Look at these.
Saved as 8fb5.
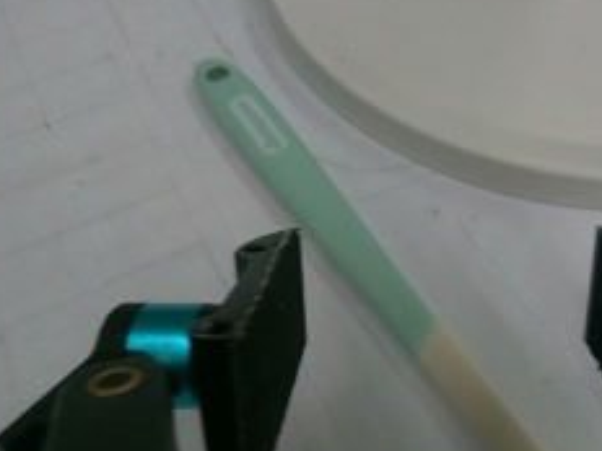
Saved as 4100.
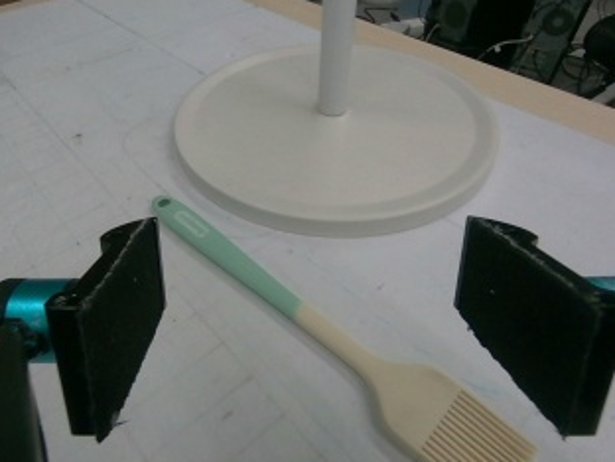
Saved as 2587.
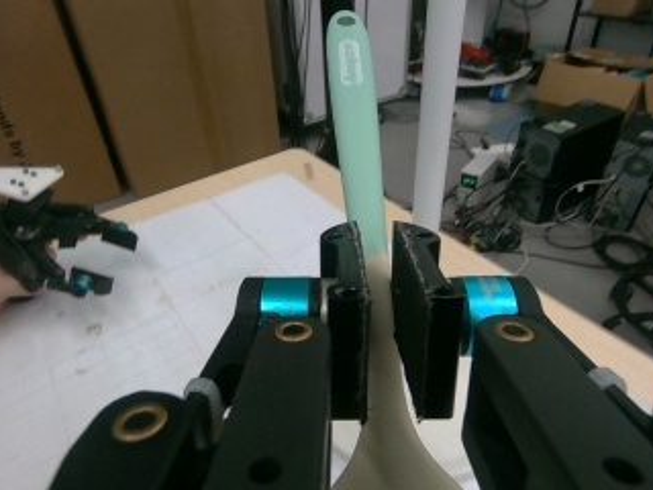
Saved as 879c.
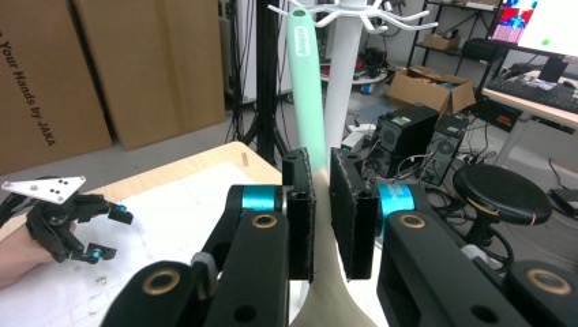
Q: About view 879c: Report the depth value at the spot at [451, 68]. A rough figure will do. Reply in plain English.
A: The spot at [451, 68] appears at a camera distance of 2.83 meters.
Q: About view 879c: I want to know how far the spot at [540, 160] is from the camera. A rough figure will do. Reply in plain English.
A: The camera is separated from the spot at [540, 160] by 2.08 meters.
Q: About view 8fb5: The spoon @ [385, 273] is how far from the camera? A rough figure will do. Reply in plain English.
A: The spoon @ [385, 273] appears at a camera distance of 0.13 meters.
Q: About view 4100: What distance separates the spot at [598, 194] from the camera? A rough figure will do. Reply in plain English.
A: The spot at [598, 194] has a depth from the camera of 0.25 meters.
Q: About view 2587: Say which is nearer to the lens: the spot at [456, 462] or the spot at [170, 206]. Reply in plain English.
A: Checking the spot at [456, 462] against the spot at [170, 206], the one with less depth is the spot at [456, 462].
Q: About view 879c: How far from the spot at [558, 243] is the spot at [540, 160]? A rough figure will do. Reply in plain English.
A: Between the spot at [540, 160] and the spot at [558, 243], the distance is 0.86 meters.
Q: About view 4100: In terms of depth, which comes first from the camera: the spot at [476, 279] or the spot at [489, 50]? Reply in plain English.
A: Of the spot at [476, 279] and the spot at [489, 50], nearest the camera position is the spot at [476, 279].
